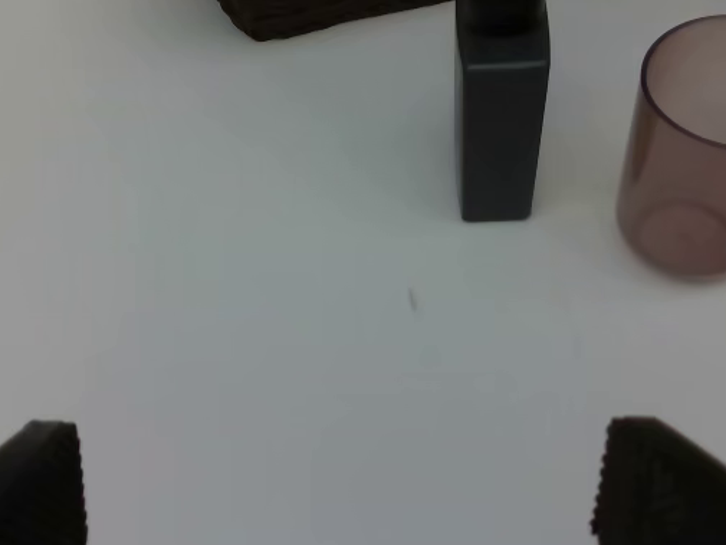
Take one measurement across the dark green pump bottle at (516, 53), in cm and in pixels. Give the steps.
True size ~ 3.5 cm
Edge pixels: (459, 53), (549, 53)
Apparent size = 549 - 459 = 90 px
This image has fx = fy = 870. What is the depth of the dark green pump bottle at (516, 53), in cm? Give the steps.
Depth = focal length * true size / apparent size = 870 * 3.5 / 90 = 33.8 cm
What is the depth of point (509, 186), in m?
0.40
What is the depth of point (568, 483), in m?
0.35
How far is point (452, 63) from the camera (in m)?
0.49
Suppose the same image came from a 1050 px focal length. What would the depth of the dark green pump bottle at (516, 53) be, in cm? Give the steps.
Depth = focal length * true size / apparent size = 1050 * 3.5 / 90 = 40.8 cm
